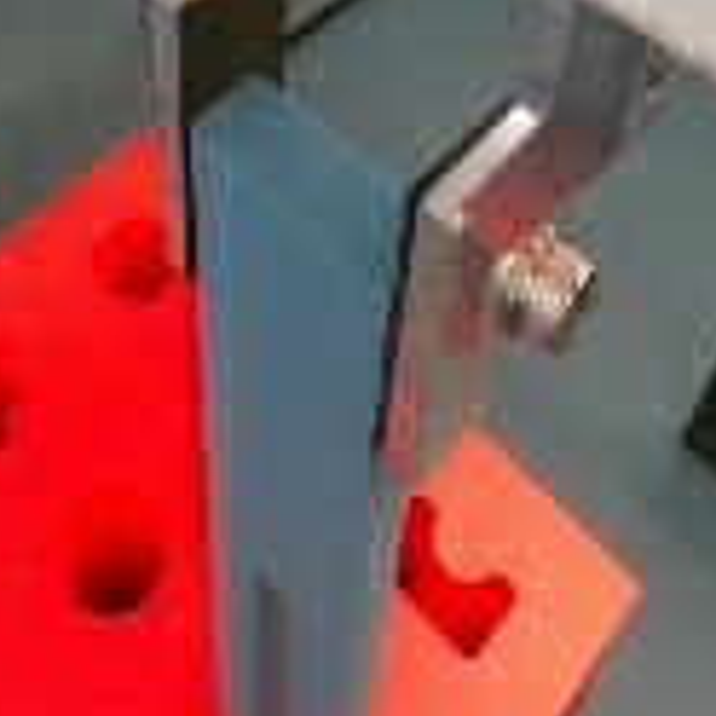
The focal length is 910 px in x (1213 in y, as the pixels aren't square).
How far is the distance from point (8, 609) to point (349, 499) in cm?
15.3

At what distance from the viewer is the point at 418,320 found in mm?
117

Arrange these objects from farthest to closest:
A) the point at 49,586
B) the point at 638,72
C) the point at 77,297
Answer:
the point at 77,297 → the point at 49,586 → the point at 638,72

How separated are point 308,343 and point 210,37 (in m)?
0.036

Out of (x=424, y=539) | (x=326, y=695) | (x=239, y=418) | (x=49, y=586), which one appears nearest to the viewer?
(x=239, y=418)

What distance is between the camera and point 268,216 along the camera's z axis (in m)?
0.132

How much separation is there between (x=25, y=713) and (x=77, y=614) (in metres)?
0.027

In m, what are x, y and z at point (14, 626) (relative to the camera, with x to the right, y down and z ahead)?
(-0.101, 0.059, 0.253)

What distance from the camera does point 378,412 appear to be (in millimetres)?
134

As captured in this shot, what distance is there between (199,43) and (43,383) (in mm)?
189

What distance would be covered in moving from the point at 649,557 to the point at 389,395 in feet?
0.844

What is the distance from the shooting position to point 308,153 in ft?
0.444

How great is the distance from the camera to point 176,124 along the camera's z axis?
139 millimetres

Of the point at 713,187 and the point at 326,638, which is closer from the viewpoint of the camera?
the point at 326,638

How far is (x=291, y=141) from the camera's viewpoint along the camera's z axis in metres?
0.136

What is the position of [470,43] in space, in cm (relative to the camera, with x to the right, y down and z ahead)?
(5.9, -12.5, 51.4)

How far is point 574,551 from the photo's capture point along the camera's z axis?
0.292 metres

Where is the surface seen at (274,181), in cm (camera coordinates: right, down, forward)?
(-1.2, -1.9, 13.2)

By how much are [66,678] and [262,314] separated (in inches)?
5.71

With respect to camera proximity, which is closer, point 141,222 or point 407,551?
point 407,551

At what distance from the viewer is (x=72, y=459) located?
0.286 metres

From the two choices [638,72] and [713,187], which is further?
[713,187]

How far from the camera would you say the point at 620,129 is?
10.3 cm
